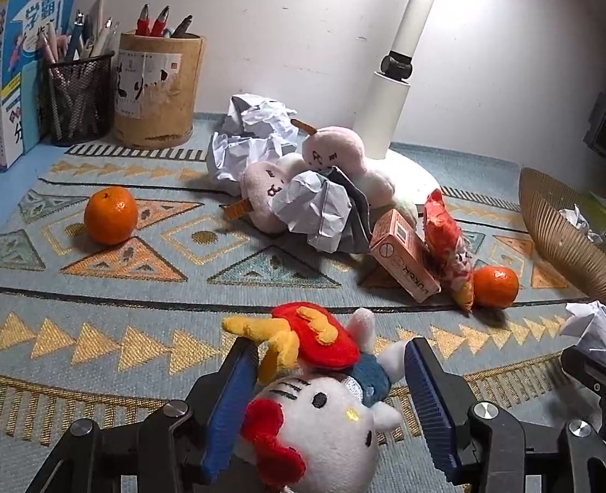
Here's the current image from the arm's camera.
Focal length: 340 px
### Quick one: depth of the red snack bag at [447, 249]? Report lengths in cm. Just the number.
21.1

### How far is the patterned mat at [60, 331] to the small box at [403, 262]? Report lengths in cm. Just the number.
21.1

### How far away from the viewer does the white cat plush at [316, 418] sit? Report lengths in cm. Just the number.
10.3

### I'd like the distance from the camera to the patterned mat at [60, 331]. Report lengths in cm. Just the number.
14.1

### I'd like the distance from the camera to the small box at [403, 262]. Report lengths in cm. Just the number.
21.1

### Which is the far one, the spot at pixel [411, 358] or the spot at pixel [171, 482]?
spot at pixel [411, 358]

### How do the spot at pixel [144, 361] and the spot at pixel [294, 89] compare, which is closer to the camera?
spot at pixel [144, 361]

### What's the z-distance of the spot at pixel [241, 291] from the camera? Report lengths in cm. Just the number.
19.8

